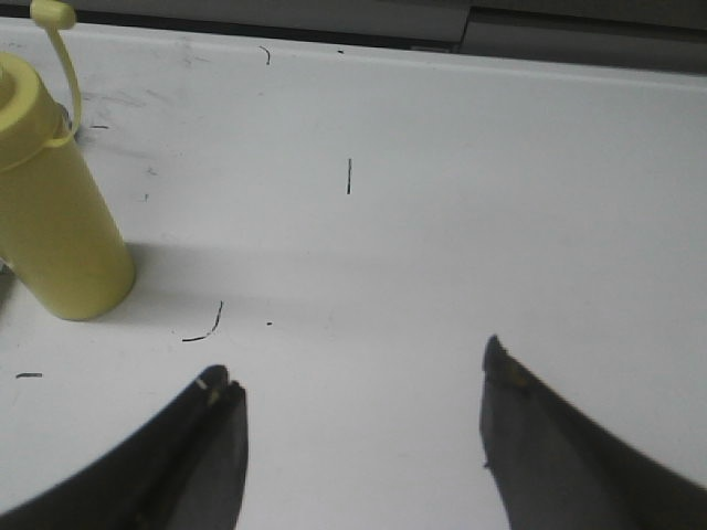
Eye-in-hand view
Does pixel <302, 374> lie farther from the camera than pixel <524, 256>? True or false?
False.

Report the point-to-point distance between pixel <29, 448> and pixel <603, 233>. (Unit: cm) A rough figure will do. Just the number.
43

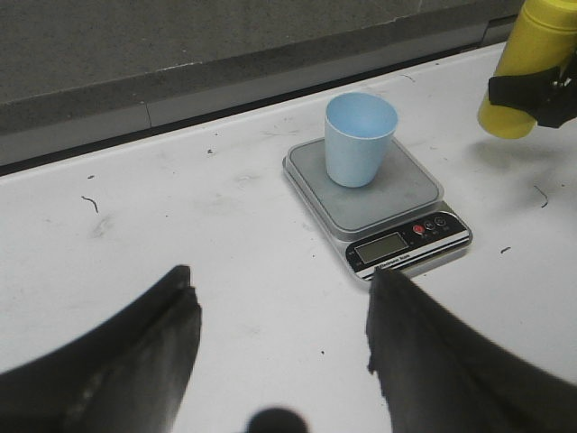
Does pixel <178, 389> lie farther from the camera than pixel <492, 359>? True or false?
True.

Report the point-to-point distance between pixel <478, 253> and pixel <23, 302>. (Unit: cm) A rough figure will do. Just the number.
47

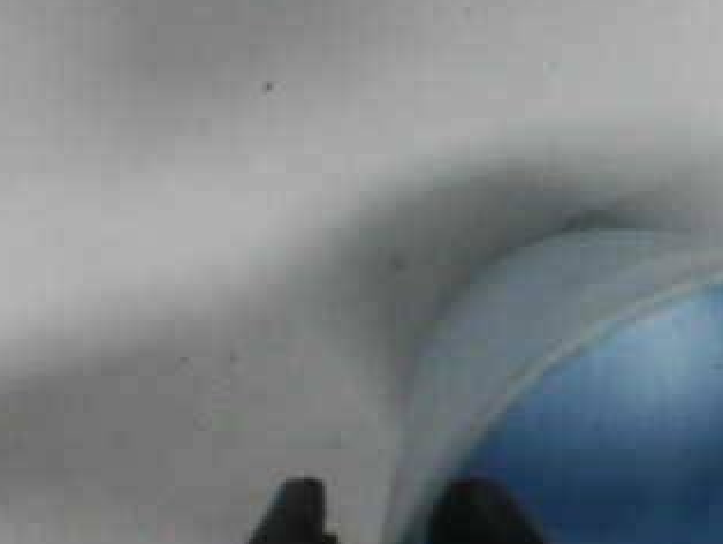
Report the point-to-point distance between pixel <63, 310> and pixel <655, 471>. (Unit: cm) A rough figure will do. Just the number.
10

